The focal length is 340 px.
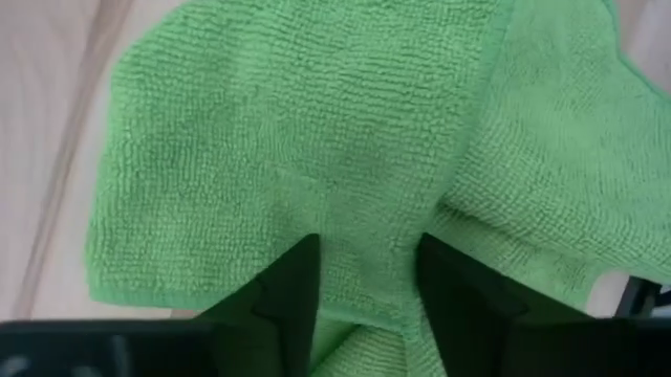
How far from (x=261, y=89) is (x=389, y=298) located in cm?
7.0

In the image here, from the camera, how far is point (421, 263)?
98 millimetres

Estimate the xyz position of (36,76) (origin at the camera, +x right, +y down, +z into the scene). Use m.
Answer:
(-0.094, -0.036, 0.104)

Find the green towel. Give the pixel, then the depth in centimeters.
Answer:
(361, 209), 9.5 centimeters

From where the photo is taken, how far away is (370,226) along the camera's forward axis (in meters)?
0.095

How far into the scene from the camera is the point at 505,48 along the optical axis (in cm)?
10.1

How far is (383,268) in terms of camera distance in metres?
0.097

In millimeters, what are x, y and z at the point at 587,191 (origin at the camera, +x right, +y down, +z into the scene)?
(75, 0, 101)

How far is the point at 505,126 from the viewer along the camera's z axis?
0.099m

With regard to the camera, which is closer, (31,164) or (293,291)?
(293,291)

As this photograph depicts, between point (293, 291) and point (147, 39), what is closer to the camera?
point (293, 291)

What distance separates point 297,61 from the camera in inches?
3.62

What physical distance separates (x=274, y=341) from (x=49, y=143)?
4.09 inches

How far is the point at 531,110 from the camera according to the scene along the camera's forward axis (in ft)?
0.339

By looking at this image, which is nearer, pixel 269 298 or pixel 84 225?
pixel 269 298

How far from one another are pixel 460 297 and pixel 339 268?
36 millimetres

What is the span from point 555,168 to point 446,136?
0.125 feet

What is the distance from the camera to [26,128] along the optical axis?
10.5 centimetres
